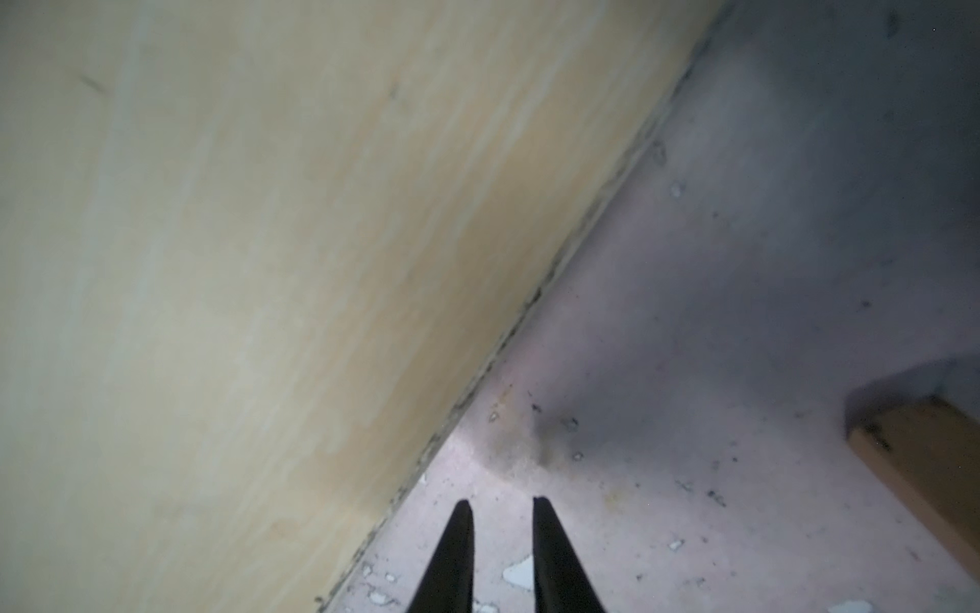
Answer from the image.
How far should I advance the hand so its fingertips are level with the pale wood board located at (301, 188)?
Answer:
~1.9cm
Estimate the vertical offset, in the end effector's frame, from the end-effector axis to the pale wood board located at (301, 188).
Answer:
up by 7.7cm
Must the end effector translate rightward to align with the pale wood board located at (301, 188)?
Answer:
nope
